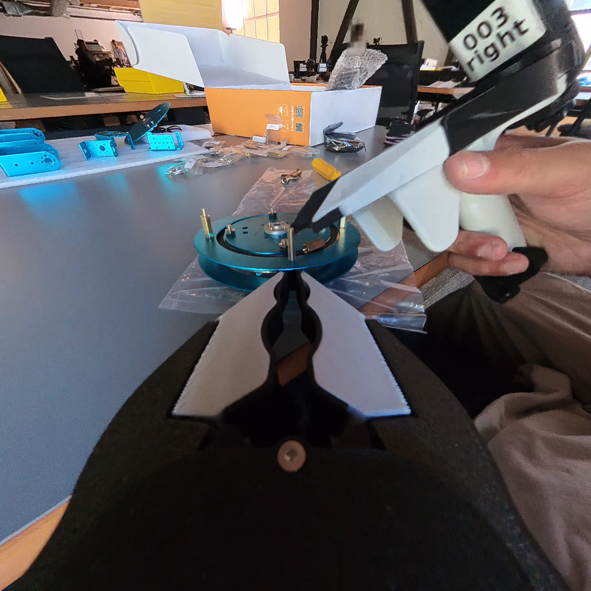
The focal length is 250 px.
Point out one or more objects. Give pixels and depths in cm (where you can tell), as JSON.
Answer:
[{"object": "loose brass standoff", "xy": [311, 246], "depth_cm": 15.3}, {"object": "clear plastic bag", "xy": [383, 294]}, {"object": "open orange-and-white box", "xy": [287, 109], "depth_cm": 47.2}, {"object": "silver hub", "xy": [274, 228], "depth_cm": 17.7}]

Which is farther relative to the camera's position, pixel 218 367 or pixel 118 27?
pixel 118 27

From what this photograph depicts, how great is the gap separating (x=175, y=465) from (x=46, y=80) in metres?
2.57

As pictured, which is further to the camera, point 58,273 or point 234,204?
point 234,204

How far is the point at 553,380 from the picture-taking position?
0.25 meters

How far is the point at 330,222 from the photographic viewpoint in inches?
4.52

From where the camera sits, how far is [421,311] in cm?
16.6

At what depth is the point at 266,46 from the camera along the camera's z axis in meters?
0.74

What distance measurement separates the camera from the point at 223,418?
0.06 meters

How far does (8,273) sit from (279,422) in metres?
0.24

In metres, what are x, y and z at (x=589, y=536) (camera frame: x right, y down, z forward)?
(0.156, 0.127, 0.131)

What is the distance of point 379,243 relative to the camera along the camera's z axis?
17.0 centimetres

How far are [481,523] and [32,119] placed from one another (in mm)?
1552

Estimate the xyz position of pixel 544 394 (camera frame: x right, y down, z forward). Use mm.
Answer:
(245, 98, 244)

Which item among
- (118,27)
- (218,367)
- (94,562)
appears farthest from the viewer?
(118,27)

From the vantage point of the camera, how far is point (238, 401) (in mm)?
66

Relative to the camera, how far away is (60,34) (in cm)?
493.2

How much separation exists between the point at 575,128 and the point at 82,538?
2.44 metres
